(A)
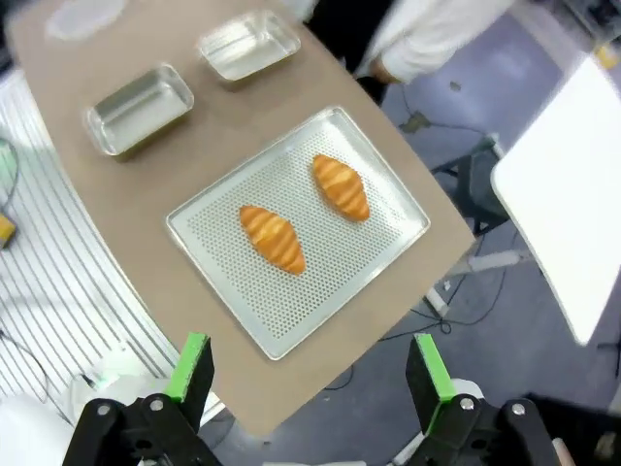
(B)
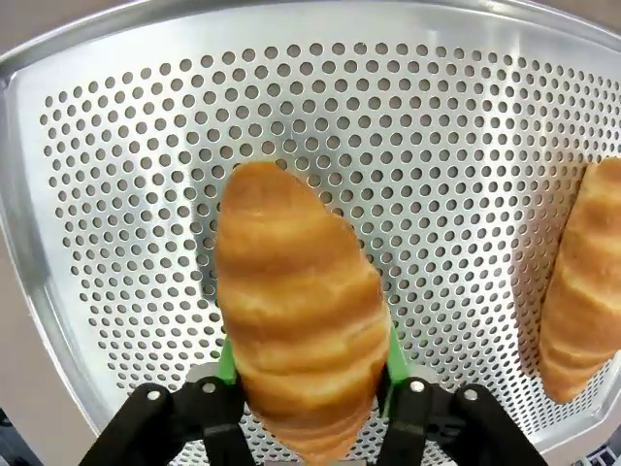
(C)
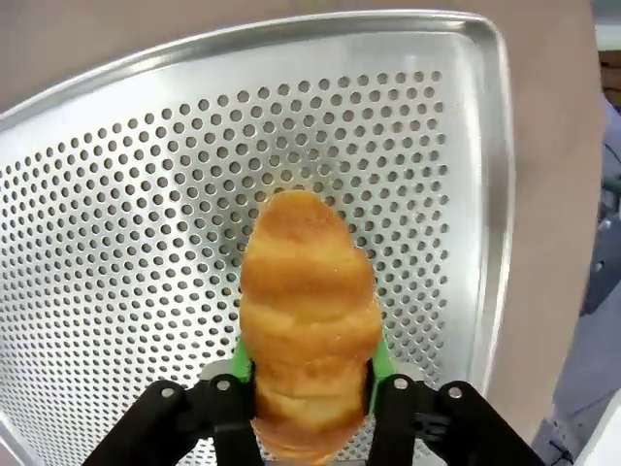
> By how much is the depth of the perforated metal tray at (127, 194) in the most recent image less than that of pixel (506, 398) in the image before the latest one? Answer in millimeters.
48 mm.
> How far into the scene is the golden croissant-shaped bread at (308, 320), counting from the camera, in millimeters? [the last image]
103 mm.
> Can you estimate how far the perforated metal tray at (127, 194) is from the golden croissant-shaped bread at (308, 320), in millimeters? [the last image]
100 mm.
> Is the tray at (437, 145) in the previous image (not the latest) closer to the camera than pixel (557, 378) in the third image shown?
Yes.
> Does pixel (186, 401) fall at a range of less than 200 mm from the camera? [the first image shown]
Yes.
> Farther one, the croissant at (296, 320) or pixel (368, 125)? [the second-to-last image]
Pixel (368, 125).
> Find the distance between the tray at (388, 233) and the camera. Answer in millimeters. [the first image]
663 mm.
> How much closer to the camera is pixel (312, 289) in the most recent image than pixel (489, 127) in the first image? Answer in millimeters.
1850 mm.
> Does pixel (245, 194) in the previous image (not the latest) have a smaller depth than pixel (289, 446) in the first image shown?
Yes.
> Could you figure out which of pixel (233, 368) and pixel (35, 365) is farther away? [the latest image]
Pixel (35, 365).
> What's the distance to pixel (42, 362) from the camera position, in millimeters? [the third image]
170 mm.
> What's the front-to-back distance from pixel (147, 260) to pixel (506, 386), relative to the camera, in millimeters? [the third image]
51 mm.
